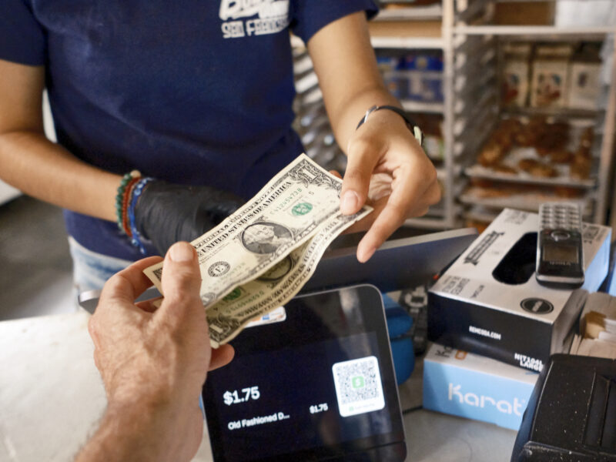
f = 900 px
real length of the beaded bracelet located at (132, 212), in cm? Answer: 8.8 centimetres.
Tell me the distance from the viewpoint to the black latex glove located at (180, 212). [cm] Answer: 101.6 centimetres.
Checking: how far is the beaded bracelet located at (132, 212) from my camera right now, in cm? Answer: 108.8 centimetres.
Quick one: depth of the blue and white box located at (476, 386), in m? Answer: 0.955 metres.
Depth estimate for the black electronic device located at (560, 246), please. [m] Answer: 1.017 metres.
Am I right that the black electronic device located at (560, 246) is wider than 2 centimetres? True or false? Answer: True.
